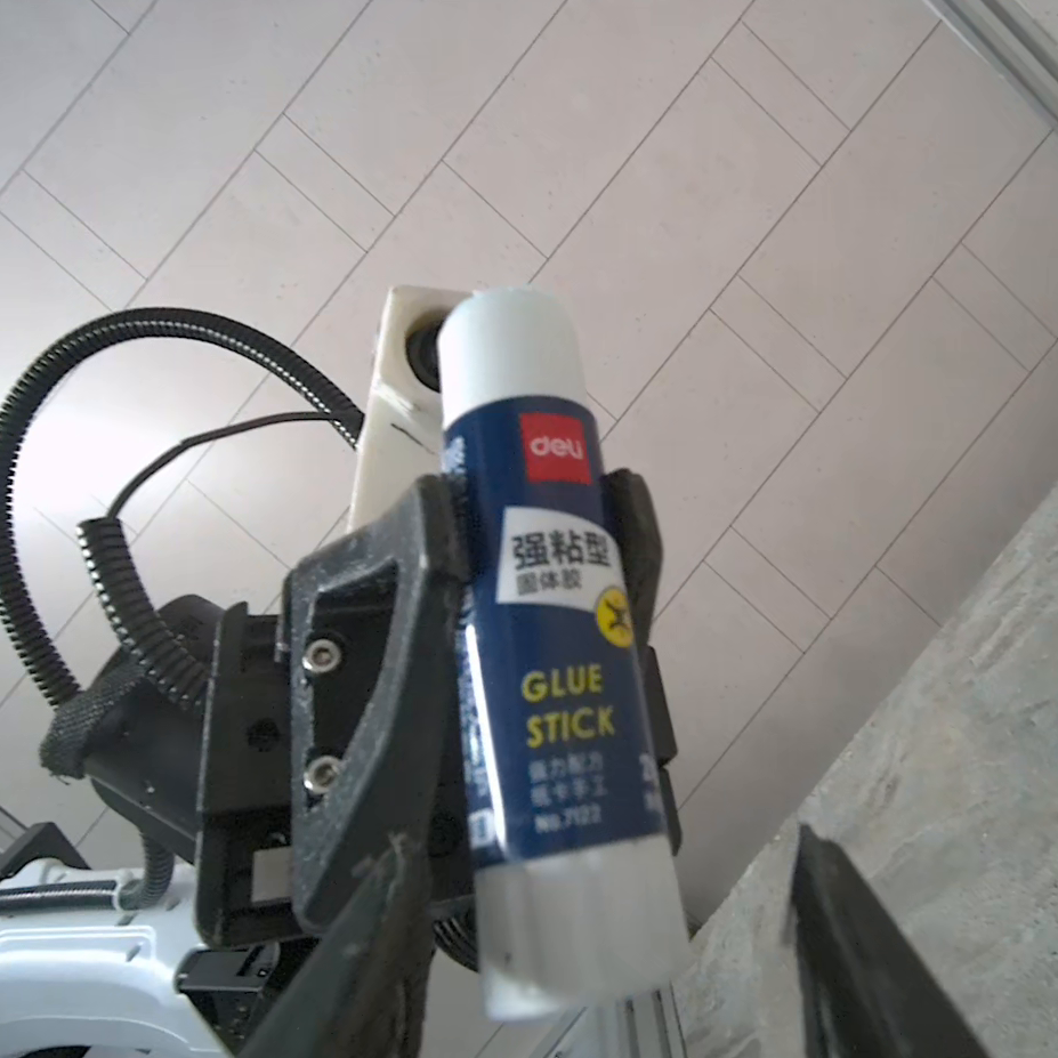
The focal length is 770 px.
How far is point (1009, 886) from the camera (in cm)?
41.8
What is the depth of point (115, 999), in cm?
29.5
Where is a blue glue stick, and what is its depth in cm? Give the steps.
Pixel: (551, 636)
Endpoints: (460, 657), (641, 642)
Apparent span = sqrt((641 - 460)**2 + (657 - 642)**2) = 182 px
Real span ~ 2.4 cm
Distance = focal length * real span / apparent span = 770 * 2.4 / 182 = 10.2 cm
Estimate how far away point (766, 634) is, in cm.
68.6
